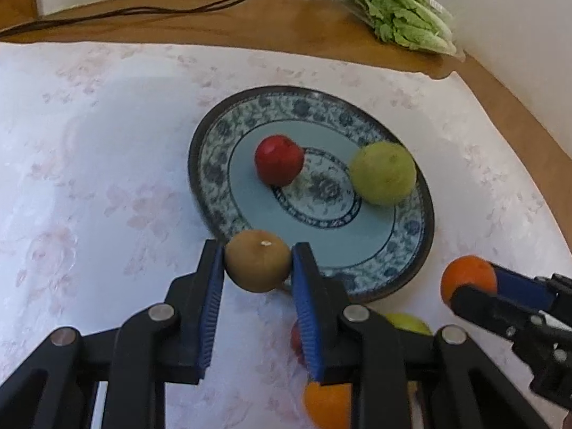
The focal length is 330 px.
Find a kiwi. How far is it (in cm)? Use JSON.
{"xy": [258, 260], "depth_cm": 11.3}
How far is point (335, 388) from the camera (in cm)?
12.0
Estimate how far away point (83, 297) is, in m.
0.14
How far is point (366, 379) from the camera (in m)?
0.06
